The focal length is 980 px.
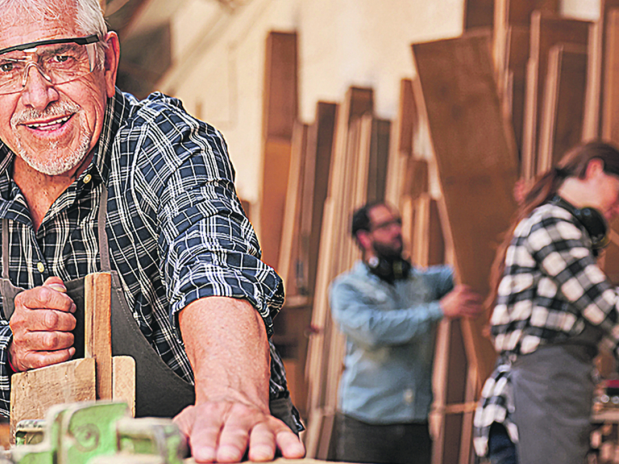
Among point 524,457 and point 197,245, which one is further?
point 524,457

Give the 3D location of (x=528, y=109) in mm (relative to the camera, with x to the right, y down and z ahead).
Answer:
(999, -558, 4413)

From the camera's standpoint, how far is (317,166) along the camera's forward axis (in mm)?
6736

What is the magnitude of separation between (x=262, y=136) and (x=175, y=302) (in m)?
6.50

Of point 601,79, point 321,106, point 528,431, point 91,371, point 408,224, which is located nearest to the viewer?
point 91,371

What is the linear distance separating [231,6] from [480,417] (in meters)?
7.70

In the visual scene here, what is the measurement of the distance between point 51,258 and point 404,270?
9.25 ft

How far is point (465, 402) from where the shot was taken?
15.1 ft

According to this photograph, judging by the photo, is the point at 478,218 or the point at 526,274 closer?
the point at 526,274

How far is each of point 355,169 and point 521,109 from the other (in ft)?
5.58

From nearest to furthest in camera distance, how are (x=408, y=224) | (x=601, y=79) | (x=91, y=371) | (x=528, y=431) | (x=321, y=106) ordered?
(x=91, y=371), (x=528, y=431), (x=601, y=79), (x=408, y=224), (x=321, y=106)

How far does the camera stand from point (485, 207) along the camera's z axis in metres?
4.40

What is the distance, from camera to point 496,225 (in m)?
4.38

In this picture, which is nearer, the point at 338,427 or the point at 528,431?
the point at 528,431

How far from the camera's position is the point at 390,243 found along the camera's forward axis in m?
4.18

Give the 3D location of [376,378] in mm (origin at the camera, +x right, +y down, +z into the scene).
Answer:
(278, 604, 4028)

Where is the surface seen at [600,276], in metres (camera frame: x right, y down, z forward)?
(0.81, 0.12, 2.66)

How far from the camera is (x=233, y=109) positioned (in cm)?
1013

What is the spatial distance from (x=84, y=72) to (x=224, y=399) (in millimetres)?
586

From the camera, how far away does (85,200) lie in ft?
5.01

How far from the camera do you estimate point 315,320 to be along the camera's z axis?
610 cm

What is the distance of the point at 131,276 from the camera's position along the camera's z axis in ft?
5.03

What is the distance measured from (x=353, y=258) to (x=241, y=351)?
4687 mm
